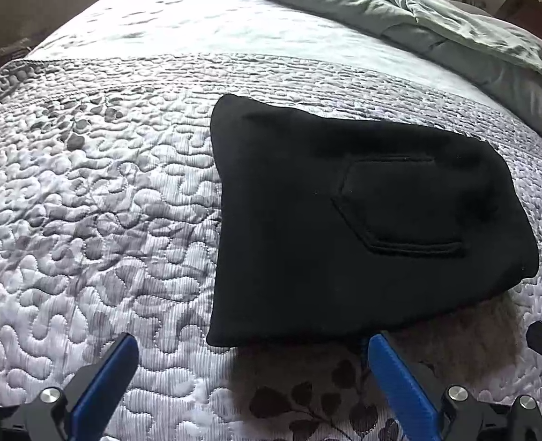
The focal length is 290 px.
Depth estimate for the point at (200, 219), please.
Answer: Its depth is about 0.227 m.
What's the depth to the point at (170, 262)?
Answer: Depth: 0.203 m.
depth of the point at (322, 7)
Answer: 0.704 m.
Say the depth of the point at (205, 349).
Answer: The point at (205, 349) sits about 0.170 m away.
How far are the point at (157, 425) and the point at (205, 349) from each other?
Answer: ~0.061 m
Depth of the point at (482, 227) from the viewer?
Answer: Around 0.209 m.
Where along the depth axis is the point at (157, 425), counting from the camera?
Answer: Roughly 0.133 m from the viewpoint.
